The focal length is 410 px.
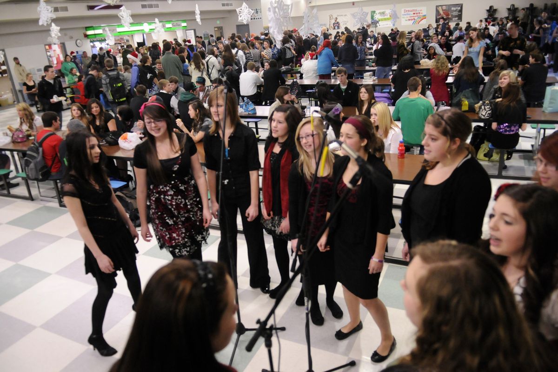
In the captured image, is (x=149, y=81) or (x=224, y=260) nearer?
(x=224, y=260)

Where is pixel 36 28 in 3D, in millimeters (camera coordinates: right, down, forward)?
(-8339, -5429, 13930)

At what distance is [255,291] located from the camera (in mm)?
3207

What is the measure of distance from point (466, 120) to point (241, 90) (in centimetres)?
630

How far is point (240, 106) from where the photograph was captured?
637 centimetres

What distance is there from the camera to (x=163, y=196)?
2.58 m

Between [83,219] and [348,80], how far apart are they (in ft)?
15.1

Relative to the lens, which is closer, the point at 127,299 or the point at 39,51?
the point at 127,299

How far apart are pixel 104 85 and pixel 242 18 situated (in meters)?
5.25

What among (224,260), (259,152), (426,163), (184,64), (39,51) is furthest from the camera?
(39,51)

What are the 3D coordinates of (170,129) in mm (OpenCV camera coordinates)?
(-697, -363, 2602)

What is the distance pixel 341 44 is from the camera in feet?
39.1

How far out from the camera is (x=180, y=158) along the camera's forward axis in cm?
257

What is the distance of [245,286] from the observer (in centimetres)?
328

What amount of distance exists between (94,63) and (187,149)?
10.9 metres

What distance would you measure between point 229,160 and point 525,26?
13833 mm

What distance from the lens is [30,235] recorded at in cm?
445

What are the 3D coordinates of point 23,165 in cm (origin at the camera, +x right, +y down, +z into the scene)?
(-323, -26, 512)

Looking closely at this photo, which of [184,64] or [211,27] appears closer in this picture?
[184,64]

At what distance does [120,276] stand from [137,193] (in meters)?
1.24

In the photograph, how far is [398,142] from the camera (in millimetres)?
3996

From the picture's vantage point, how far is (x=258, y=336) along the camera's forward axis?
135 centimetres

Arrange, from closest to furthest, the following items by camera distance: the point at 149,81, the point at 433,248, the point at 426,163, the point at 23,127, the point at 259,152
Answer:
the point at 433,248
the point at 426,163
the point at 259,152
the point at 23,127
the point at 149,81
